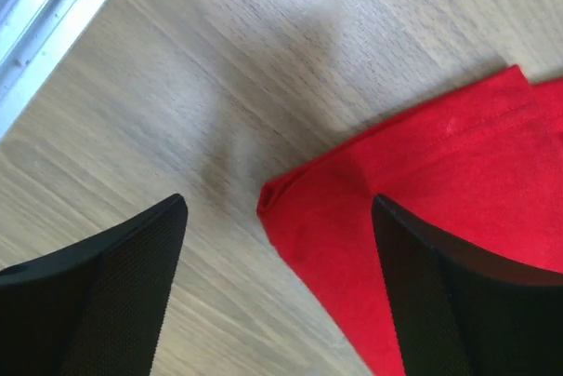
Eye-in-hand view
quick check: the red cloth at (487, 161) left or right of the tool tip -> right
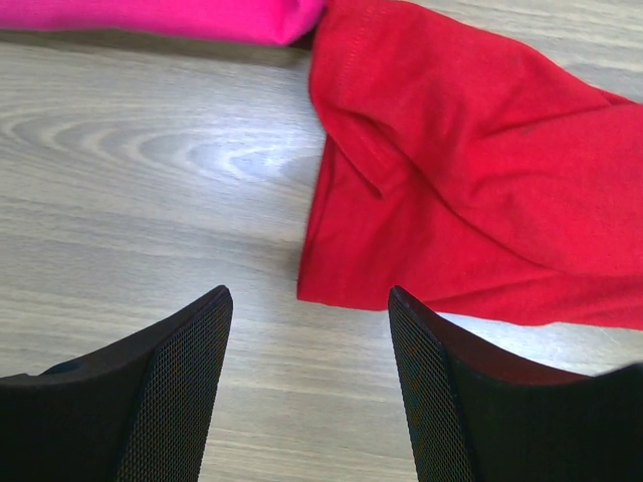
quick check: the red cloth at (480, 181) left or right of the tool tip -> right
